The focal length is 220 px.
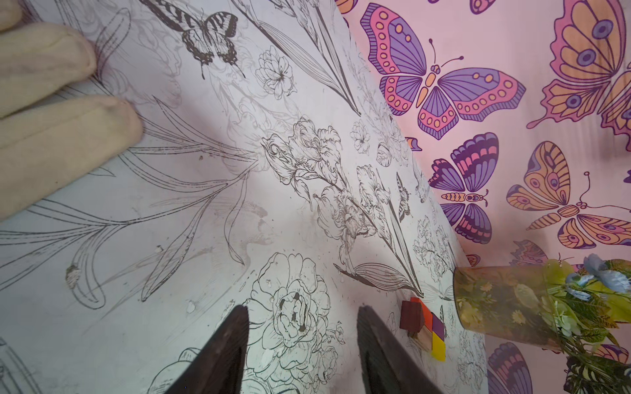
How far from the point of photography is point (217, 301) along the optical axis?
6.63 inches

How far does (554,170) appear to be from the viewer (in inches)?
18.95

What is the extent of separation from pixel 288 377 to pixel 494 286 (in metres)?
0.556

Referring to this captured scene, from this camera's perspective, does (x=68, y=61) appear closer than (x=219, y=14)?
Yes

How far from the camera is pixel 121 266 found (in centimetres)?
13.4

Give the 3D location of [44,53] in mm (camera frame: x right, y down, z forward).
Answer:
(-137, -70, 116)

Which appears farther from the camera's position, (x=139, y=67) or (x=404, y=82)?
(x=404, y=82)

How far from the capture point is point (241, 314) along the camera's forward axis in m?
0.089

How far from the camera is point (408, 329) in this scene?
0.338 m

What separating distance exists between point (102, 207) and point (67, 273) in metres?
0.036

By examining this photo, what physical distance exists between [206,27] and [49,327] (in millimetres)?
234

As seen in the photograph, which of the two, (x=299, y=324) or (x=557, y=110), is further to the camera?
(x=557, y=110)

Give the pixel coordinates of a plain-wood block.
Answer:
(422, 336)

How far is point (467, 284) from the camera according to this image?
0.553 metres

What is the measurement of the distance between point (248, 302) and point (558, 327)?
0.643 meters

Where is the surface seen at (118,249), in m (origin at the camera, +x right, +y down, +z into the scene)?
(-0.114, 0.032, 0.135)

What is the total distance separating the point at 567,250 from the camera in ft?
1.975

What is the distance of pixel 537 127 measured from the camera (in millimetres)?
440

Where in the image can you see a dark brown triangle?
(411, 316)
